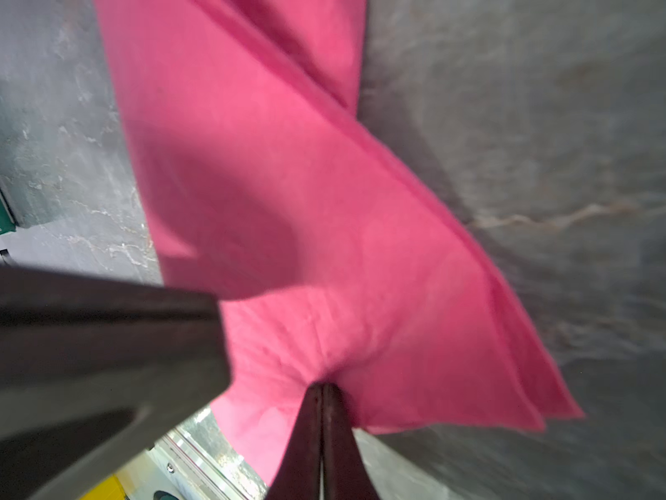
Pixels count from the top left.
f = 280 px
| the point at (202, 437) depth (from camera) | 19.5 centimetres |
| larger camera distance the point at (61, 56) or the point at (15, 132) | the point at (15, 132) |
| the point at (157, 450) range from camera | 28.2 centimetres |
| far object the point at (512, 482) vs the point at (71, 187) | the point at (71, 187) |
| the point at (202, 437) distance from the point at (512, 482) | 19.5 centimetres |
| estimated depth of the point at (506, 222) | 5.2 centimetres |
